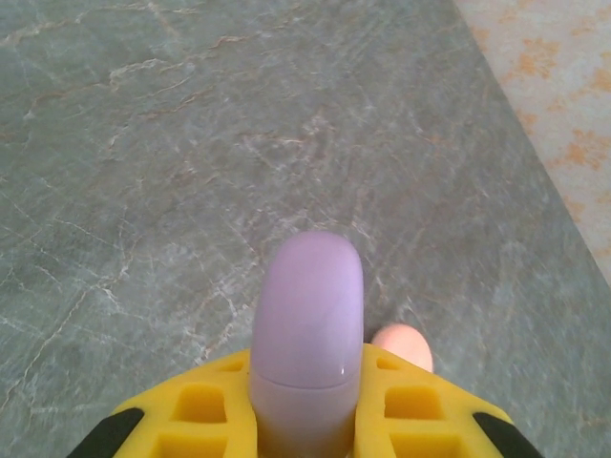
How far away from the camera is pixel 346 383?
2.43 inches

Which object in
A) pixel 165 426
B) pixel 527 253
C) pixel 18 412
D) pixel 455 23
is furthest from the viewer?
pixel 455 23

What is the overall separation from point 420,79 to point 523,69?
23.6 centimetres

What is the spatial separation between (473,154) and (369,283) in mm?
225

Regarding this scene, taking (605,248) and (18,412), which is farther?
(605,248)

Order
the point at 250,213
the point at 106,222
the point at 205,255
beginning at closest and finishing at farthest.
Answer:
1. the point at 106,222
2. the point at 205,255
3. the point at 250,213

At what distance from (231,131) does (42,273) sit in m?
0.136

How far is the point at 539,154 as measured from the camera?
54.1cm

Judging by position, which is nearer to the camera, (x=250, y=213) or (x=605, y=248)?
(x=250, y=213)

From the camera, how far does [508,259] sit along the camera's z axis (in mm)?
378

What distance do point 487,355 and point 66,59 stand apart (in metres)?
0.367

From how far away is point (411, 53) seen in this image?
40.0 centimetres

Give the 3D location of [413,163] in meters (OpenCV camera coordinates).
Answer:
(0.103, -0.060, 0.342)

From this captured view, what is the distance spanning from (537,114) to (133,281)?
22.51 inches

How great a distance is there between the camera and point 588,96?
48.0 centimetres

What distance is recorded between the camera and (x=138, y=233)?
0.197m

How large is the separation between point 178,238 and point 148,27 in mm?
141

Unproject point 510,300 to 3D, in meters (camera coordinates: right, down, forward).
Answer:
(0.201, 0.068, 0.358)

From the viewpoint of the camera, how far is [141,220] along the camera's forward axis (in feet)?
0.656

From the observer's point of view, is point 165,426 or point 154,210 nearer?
point 165,426

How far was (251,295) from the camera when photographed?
0.220 m

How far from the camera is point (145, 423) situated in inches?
2.35

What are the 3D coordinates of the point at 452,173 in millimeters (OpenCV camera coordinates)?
(151, -56, 371)
